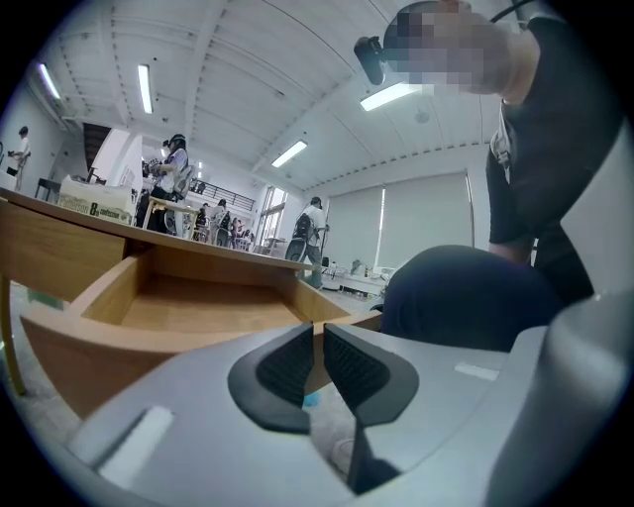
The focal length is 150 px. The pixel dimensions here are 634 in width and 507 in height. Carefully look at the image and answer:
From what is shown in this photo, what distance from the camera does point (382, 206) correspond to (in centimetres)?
316.0

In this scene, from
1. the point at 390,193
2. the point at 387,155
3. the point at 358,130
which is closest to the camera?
the point at 358,130

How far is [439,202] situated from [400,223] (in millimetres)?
865

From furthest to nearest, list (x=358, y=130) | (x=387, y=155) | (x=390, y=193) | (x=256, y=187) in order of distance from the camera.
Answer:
(x=256, y=187)
(x=390, y=193)
(x=387, y=155)
(x=358, y=130)

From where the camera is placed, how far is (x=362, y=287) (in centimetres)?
294.5

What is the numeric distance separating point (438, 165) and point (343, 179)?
2.363 meters

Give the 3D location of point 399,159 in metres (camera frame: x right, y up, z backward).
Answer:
(1.808, 1.990, -2.701)

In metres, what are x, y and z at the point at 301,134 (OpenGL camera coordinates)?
(-0.293, 2.354, -2.538)

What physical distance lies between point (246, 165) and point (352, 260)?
3.861 metres

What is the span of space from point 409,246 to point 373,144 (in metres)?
2.127

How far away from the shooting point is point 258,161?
349.1 centimetres

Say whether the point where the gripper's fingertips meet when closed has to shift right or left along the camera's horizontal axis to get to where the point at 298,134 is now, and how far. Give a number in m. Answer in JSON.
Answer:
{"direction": "left", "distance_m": 0.361}

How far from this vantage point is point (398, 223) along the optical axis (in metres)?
2.847

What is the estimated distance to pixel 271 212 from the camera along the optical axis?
5.510 m

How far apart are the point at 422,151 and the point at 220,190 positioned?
697.4cm

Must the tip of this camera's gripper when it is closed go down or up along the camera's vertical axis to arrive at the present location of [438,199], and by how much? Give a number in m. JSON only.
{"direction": "up", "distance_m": 1.046}

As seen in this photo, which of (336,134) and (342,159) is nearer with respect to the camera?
(336,134)

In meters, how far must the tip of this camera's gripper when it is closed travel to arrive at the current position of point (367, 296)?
3.013

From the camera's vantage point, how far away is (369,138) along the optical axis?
233.6 cm

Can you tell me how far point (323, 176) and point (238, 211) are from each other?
3.750m

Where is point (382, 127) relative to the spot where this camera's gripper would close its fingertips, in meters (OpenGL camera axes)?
(1.135, 2.193, -1.894)

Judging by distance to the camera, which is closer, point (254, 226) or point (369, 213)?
point (369, 213)

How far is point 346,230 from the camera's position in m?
3.790

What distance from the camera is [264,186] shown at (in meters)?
5.704

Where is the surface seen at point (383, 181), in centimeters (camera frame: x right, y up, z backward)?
(153.7, 159.1, -305.7)

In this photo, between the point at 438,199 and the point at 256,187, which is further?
the point at 256,187

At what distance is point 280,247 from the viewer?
5154mm
